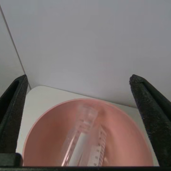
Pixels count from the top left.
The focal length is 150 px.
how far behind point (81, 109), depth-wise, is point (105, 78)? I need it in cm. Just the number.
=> 4.5
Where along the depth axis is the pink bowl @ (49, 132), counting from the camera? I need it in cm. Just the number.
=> 23.0
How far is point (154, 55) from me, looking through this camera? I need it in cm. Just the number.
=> 23.2
